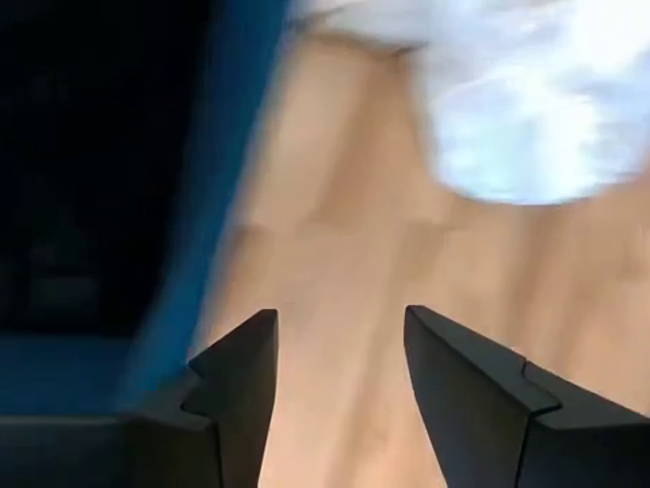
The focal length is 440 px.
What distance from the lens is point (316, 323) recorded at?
1.146ft

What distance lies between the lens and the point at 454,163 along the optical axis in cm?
37.3

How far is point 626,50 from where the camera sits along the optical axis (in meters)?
0.347

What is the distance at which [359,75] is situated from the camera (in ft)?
1.222

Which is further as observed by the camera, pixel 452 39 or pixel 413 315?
pixel 452 39

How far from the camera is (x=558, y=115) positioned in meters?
0.364

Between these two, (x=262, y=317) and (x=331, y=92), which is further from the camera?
(x=331, y=92)

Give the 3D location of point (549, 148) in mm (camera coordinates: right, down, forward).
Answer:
(184, -79, 372)

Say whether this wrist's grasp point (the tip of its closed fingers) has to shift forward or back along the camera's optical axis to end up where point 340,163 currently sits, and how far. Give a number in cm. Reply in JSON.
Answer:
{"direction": "forward", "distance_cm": 25.3}

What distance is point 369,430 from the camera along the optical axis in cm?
35.2

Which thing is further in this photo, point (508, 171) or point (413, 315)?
point (508, 171)

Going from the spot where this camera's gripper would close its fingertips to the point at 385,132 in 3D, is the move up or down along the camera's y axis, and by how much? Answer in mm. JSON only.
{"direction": "up", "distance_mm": 114}

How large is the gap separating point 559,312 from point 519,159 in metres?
0.140

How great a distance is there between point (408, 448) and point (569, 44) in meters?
0.341

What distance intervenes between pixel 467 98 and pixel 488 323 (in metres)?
0.188

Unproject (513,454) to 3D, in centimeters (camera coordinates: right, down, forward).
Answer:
(2.6, 2.9, 6.2)

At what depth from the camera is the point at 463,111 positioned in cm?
36.5

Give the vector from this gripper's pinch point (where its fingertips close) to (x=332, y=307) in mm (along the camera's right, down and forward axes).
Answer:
(2, 30, 243)

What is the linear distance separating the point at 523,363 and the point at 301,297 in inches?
10.99

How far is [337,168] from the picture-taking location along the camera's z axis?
1.188 ft

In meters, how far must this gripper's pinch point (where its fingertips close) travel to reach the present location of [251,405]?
0.041

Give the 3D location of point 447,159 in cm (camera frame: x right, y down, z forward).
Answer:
(10.2, -7.1, 37.4)

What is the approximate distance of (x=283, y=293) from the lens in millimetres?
345

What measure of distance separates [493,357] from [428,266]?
0.988 ft

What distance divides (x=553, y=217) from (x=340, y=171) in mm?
197
